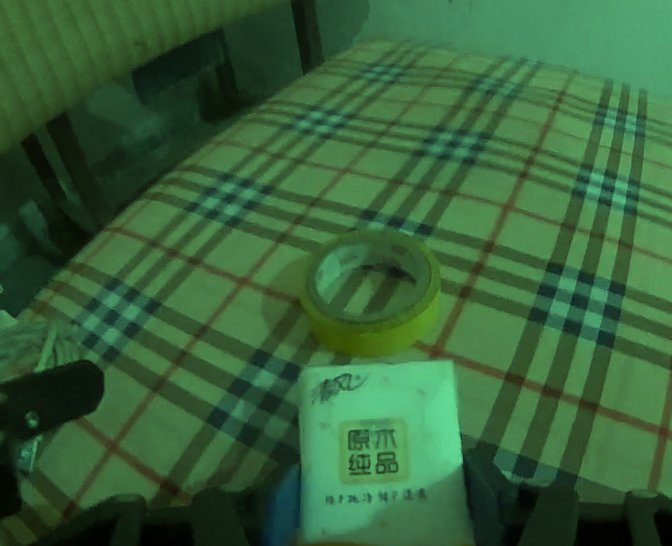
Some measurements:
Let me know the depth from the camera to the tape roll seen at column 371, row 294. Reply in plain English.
From the lens, the tape roll seen at column 371, row 294 is about 21.5 cm away.
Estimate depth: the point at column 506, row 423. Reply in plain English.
The distance from the camera to the point at column 506, row 423 is 16.7 cm.
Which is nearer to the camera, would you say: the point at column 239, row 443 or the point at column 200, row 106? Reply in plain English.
Comparing how far the point at column 239, row 443 and the point at column 200, row 106 are from the camera, the nearer is the point at column 239, row 443.
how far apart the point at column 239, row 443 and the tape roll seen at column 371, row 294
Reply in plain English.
The point at column 239, row 443 and the tape roll seen at column 371, row 294 are 8.5 cm apart.
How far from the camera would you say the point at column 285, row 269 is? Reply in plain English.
The z-distance from the camera to the point at column 285, row 269 is 24.1 cm.
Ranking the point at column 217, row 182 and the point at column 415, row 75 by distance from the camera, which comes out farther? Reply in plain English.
Of the point at column 217, row 182 and the point at column 415, row 75, the one farther from the camera is the point at column 415, row 75.
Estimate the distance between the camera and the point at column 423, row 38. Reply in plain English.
The image puts the point at column 423, row 38 at a depth of 94.0 cm.
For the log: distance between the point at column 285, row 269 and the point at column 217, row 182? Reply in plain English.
The Euclidean distance from the point at column 285, row 269 to the point at column 217, row 182 measures 9.7 cm.
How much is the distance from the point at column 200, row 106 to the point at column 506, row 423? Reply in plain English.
The point at column 506, row 423 lies at a distance from the point at column 200, row 106 of about 144.7 cm.
